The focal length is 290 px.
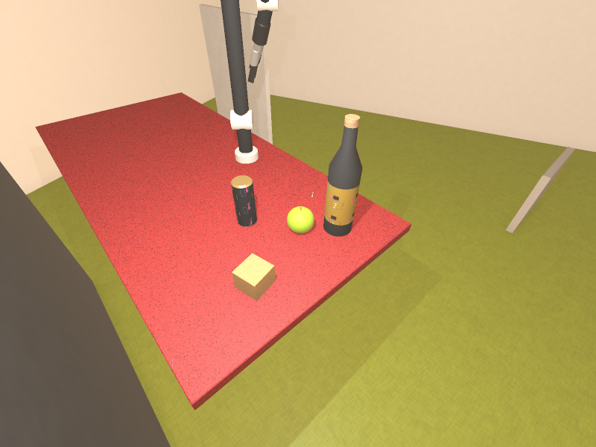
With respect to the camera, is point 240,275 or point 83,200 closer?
point 240,275

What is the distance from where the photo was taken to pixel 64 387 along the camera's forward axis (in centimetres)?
56.5

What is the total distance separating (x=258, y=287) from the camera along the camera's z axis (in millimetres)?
592

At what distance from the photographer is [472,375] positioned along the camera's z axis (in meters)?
1.390

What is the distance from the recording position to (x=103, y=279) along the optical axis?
178.0cm

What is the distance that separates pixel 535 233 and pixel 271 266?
2335 millimetres

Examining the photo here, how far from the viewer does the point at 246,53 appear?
6.046ft

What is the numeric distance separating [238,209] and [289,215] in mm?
130

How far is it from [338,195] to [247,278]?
0.275 m

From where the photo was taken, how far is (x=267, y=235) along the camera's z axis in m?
0.758

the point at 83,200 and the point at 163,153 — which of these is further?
the point at 163,153

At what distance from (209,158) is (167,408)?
110.1 cm

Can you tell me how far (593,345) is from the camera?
4.942 ft

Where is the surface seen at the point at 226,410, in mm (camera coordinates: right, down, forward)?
(-315, 817, 1274)

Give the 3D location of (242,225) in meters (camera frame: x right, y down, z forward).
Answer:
(-0.148, 0.005, 0.775)

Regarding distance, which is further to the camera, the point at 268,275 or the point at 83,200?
the point at 83,200

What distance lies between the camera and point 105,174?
0.962 metres

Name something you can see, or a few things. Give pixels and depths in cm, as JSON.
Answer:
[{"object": "can", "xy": [244, 200], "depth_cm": 71.8}, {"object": "box", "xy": [254, 276], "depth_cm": 59.5}, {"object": "bottle", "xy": [343, 182], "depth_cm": 64.5}]
